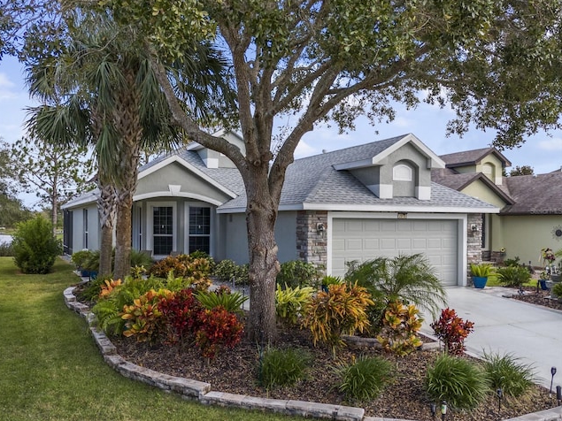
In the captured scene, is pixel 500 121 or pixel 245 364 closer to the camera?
pixel 245 364

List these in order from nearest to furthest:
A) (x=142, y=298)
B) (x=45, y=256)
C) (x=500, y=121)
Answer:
(x=142, y=298) → (x=500, y=121) → (x=45, y=256)

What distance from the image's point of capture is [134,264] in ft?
42.6

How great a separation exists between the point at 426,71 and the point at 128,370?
6.91 meters

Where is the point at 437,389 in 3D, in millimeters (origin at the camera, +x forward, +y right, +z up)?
(5025, 1748, -2000)

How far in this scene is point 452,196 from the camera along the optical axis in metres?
14.4

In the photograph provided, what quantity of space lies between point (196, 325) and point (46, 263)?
40.1ft

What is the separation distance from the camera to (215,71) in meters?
9.21

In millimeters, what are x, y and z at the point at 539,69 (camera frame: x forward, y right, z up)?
(6750, 3873, 2116)

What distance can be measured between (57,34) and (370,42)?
181 inches

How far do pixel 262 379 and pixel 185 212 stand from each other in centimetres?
1141

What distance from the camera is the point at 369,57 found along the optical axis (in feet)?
19.2

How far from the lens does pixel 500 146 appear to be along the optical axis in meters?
9.27

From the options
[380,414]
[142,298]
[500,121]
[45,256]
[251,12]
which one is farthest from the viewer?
[45,256]

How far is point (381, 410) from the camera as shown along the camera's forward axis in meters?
4.87

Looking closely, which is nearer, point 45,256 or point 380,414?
point 380,414

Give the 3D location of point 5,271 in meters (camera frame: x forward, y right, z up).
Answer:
(16.47, -10.08, -2.25)

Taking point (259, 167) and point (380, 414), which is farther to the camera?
point (259, 167)

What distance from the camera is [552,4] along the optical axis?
6.35 meters

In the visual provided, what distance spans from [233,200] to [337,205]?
17.2 feet

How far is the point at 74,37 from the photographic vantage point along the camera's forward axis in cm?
731

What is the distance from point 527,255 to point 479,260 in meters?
7.27

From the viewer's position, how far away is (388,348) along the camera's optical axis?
20.1 feet
